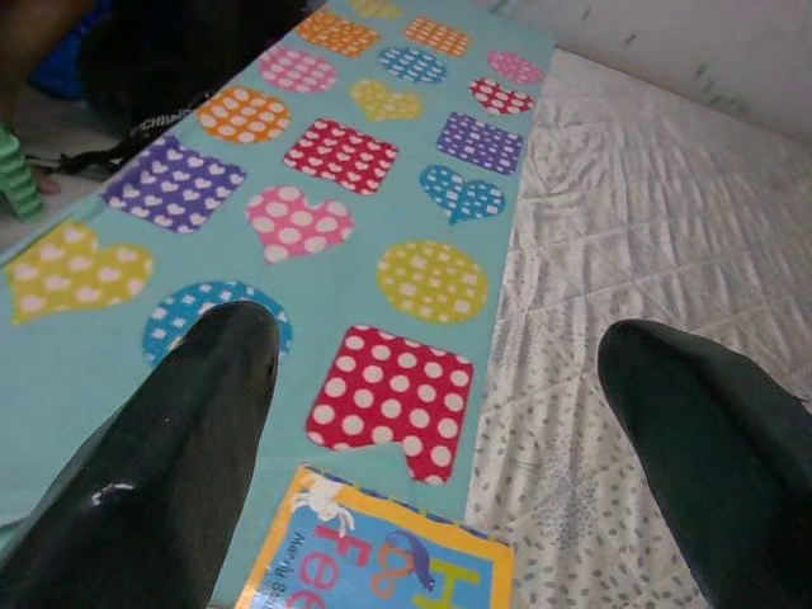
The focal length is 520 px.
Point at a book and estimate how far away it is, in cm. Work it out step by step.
Position in the image: (381, 563)
Edges: (267, 537), (489, 537)
Span in the image = 489 − 267 = 222 px
Actual span ≈ 17.1 cm
Distance from the camera = focal length × actual span ÷ span in the image = 520 × 17.1 ÷ 222 = 40.1 cm
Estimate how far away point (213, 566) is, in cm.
7.5
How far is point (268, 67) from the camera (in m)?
0.809
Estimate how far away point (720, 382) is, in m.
0.071
